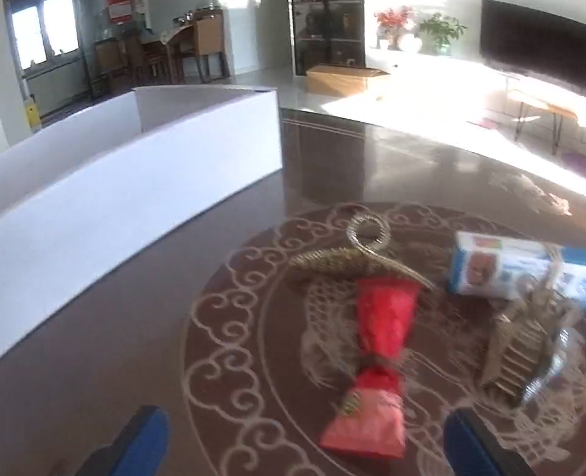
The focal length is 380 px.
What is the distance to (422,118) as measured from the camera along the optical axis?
240.3 cm

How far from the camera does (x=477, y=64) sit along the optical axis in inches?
92.66

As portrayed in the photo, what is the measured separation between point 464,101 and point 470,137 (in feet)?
1.82

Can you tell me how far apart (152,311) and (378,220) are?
8.84 inches

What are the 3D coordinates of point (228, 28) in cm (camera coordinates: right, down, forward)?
(-77.4, -256.3, 395.8)

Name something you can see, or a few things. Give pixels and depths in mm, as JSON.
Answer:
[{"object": "red packet", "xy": [373, 371], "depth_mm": 194}, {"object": "blue-white carton", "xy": [534, 273], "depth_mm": 227}, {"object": "silvery clip", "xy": [527, 358], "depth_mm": 187}]

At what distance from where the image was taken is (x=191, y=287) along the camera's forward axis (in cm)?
29.5

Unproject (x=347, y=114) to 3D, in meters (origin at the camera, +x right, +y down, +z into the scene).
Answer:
(0.364, -0.855, 2.443)

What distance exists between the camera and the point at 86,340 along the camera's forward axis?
0.830 feet

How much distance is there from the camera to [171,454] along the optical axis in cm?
17.6

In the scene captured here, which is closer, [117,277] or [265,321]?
[265,321]

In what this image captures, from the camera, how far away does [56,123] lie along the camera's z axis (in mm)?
462

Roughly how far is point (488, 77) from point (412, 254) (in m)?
2.62

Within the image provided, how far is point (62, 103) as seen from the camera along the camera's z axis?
4.37 metres

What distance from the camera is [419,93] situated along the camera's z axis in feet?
8.90

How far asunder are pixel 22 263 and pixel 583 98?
2.81 metres

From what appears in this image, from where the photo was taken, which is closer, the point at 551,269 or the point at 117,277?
the point at 551,269

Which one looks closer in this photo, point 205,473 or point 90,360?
point 205,473
